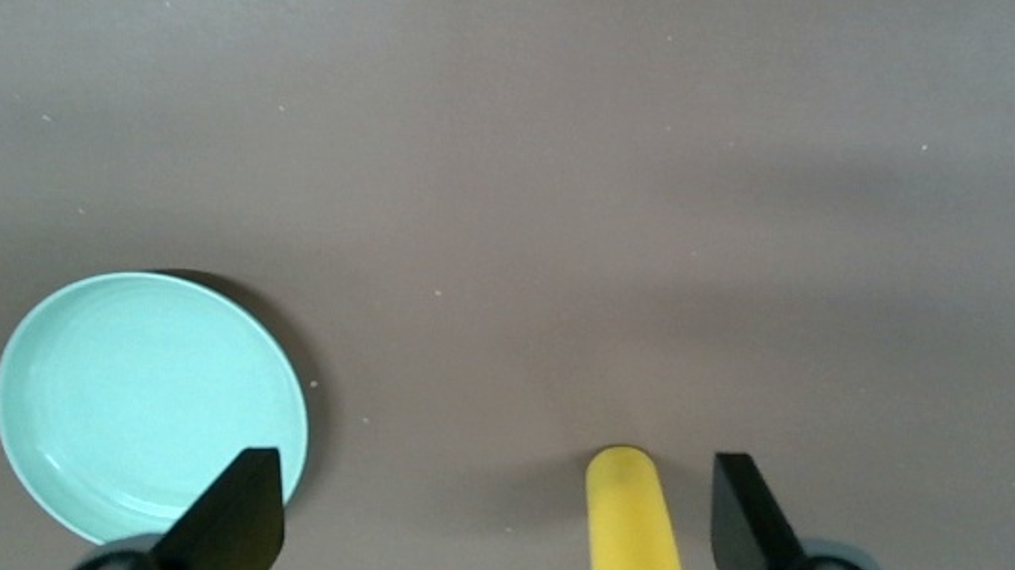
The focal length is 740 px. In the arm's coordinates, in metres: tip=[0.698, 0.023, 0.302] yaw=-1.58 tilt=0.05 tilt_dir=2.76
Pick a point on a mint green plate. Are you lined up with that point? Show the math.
Mint green plate: at (142, 398)
Spot straight below the gripper: (540, 219)
Error right in the picture: about -0.266 m
Error up in the picture: about -0.116 m
Picture right, in the arm's axes = (cos(yaw), sin(yaw)) = (cos(-1.58), sin(-1.58)) = (-0.009, -1.000)
Picture up, in the arm's axes = (-sin(yaw), cos(yaw)) = (1.000, -0.009)
Move = error right * picture right + error up * picture up = -0.266 * (-0.009, -1.000) + (-0.116) * (1.000, -0.009) = (-0.114, 0.267) m
Target = tip + move = (0.698, 0.023) + (-0.114, 0.267) = (0.584, 0.290) m
Distance to move = sqrt((-0.114)^2 + 0.267^2) = 0.290 m
Lined up (within 0.02 m)? 0.290 >= 0.02, so no
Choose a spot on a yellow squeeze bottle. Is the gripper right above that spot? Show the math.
Yellow squeeze bottle: at (633, 538)
Spot straight below the gripper: (540, 219)
Error right in the picture: about 0.049 m
Error up in the picture: about -0.160 m
Picture right, in the arm's axes = (cos(yaw), sin(yaw)) = (cos(-1.58), sin(-1.58)) = (-0.009, -1.000)
Picture up, in the arm's axes = (-sin(yaw), cos(yaw)) = (1.000, -0.009)
Move = error right * picture right + error up * picture up = 0.049 * (-0.009, -1.000) + (-0.160) * (1.000, -0.009) = (-0.160, -0.048) m
Target = tip + move = (0.698, 0.023) + (-0.160, -0.048) = (0.538, -0.025) m
Distance to move = sqrt((-0.160)^2 + (-0.048)^2) = 0.167 m
Lined up (within 0.02 m)? 0.167 >= 0.02, so no
